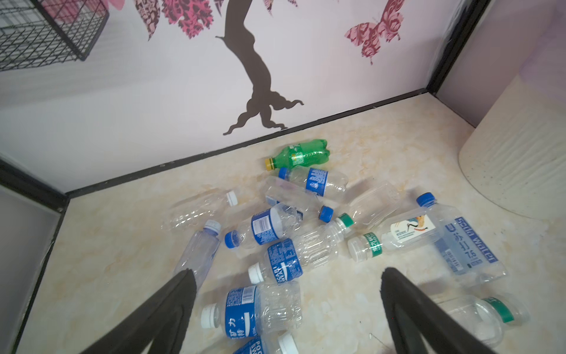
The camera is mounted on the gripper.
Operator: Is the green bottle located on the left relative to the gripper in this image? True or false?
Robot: false
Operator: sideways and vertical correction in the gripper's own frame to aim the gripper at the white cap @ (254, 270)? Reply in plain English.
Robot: Aligning the claw with the white cap @ (254, 270) in the end effector's frame takes 5.3 cm to the left and 21.7 cm down.
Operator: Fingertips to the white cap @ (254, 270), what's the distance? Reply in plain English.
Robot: The white cap @ (254, 270) is located 28.4 cm from the end effector's fingertips.
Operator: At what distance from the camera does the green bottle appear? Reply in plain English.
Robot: In this image, the depth of the green bottle is roughly 47.8 cm.
